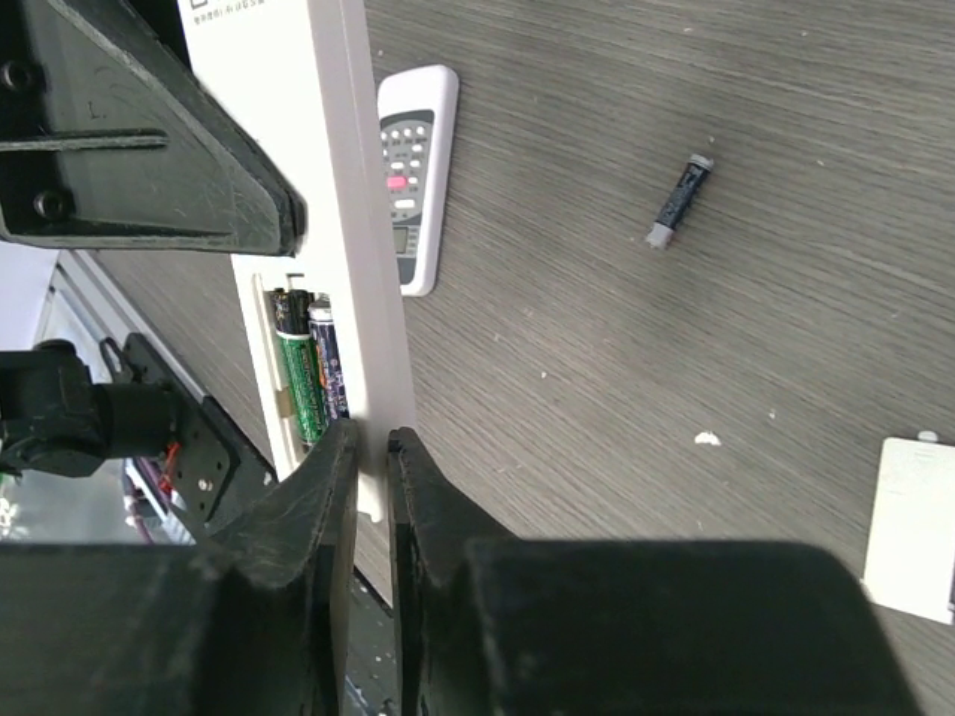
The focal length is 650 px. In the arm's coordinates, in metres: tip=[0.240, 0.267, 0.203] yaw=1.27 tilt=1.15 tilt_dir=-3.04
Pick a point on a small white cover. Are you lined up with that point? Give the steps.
Small white cover: at (918, 525)
Going straight down, the gripper lands at: (658, 434)
Offset right in the image ≈ 0.090 m
Offset up in the image ≈ -0.032 m
Image right, in the arm's axes = (cos(yaw), sin(yaw)) = (cos(1.27), sin(1.27)) = (0.296, 0.955)
Image up, in the arm's axes = (-sin(yaw), cos(yaw)) = (-0.955, 0.296)
Move = offset right × image right + offset up × image up = 0.090 × (0.296, 0.955) + (-0.032) × (-0.955, 0.296) = (0.057, 0.076) m
New position = tip + move = (0.240, 0.267) + (0.057, 0.076) = (0.297, 0.343) m
Distance to move = √(0.057² + 0.076²) = 0.095 m
Lined up (within 0.02 m)? 0.095 ≥ 0.02, so no
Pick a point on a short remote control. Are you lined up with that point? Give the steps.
Short remote control: at (415, 170)
Going straight down, the gripper lands at: (658, 434)
Offset right in the image ≈ -0.123 m
Offset up in the image ≈ 0.152 m
Image right, in the arm's axes = (cos(yaw), sin(yaw)) = (cos(1.27), sin(1.27)) = (0.296, 0.955)
Image up, in the arm's axes = (-sin(yaw), cos(yaw)) = (-0.955, 0.296)
Move = offset right × image right + offset up × image up = -0.123 × (0.296, 0.955) + 0.152 × (-0.955, 0.296) = (-0.182, -0.072) m
New position = tip + move = (0.240, 0.267) + (-0.182, -0.072) = (0.058, 0.195) m
Distance to move = √((-0.182)² + (-0.072)²) = 0.196 m
Lined up (within 0.02 m)? 0.196 ≥ 0.02, so no
